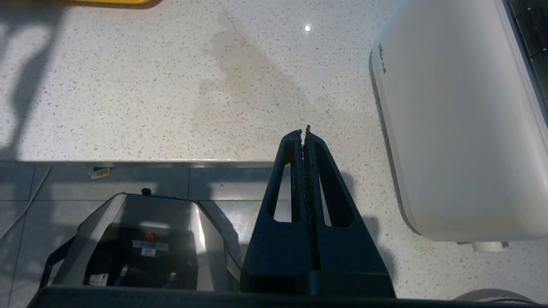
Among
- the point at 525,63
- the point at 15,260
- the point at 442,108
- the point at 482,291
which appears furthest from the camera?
the point at 15,260

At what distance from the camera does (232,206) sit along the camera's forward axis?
1089 millimetres

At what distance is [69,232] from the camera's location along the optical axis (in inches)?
40.51

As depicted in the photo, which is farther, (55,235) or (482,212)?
(55,235)

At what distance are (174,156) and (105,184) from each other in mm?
970

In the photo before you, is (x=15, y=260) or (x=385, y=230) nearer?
(x=385, y=230)

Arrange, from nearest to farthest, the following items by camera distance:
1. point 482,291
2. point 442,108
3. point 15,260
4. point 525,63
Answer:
1. point 525,63
2. point 442,108
3. point 482,291
4. point 15,260

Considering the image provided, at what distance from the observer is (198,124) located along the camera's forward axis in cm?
30.6

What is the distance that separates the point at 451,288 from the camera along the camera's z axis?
28.7 cm

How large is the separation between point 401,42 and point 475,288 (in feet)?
0.87

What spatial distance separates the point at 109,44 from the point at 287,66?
211 millimetres

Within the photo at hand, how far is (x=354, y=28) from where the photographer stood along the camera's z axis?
0.34 m

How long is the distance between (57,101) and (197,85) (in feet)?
0.51

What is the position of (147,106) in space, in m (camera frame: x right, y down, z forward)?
(-0.143, -0.056, 0.308)

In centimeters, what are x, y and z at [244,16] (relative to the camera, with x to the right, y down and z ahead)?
(-3.9, -17.1, 33.8)

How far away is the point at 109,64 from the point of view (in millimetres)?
317

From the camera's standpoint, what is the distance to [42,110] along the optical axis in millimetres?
301

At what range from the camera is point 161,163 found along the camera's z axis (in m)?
0.30

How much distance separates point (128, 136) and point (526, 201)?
13.33 inches

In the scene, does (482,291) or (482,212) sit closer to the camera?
(482,212)

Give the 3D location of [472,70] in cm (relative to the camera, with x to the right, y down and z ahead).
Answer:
(13.5, -5.9, 18.8)

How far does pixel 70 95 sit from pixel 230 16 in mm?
204

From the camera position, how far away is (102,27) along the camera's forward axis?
32.8cm
